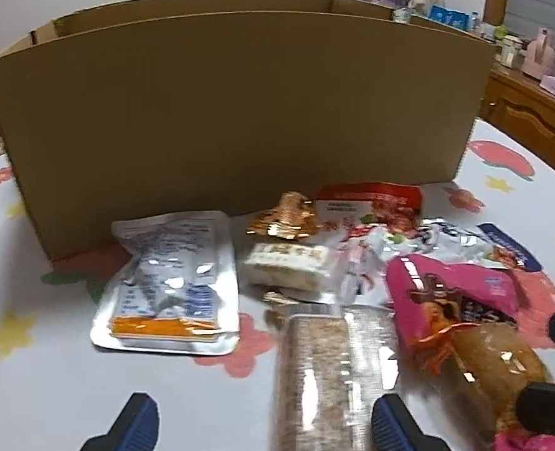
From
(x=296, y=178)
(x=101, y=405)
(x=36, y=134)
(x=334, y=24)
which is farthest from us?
(x=296, y=178)

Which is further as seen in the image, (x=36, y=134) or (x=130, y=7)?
(x=130, y=7)

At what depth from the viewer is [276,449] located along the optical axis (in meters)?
0.112

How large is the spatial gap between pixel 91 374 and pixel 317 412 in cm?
9.9

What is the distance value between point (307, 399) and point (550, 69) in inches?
68.90

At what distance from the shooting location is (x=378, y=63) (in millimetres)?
199

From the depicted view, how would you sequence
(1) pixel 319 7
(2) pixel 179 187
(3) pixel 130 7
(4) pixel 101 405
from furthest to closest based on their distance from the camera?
1. (1) pixel 319 7
2. (3) pixel 130 7
3. (2) pixel 179 187
4. (4) pixel 101 405

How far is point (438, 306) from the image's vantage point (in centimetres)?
14.9

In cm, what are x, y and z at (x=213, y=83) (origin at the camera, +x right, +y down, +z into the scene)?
(-2.9, -7.0, 17.4)

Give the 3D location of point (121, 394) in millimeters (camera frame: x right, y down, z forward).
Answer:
(-65, 67, 136)

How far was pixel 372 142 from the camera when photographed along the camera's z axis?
0.238 metres

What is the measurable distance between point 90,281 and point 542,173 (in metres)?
0.431

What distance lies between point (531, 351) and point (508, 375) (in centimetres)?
1.9

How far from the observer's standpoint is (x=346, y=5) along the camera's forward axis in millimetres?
369

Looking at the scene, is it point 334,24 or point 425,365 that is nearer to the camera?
point 425,365

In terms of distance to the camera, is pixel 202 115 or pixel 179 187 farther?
pixel 179 187

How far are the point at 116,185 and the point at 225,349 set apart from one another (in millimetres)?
102

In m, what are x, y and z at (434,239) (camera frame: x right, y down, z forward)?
(0.087, 0.005, 0.200)

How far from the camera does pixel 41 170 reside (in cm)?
16.3

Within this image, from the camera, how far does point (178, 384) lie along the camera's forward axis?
5.62 inches

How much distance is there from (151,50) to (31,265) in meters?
0.141

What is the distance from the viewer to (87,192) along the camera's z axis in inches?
7.17

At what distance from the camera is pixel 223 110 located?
186mm
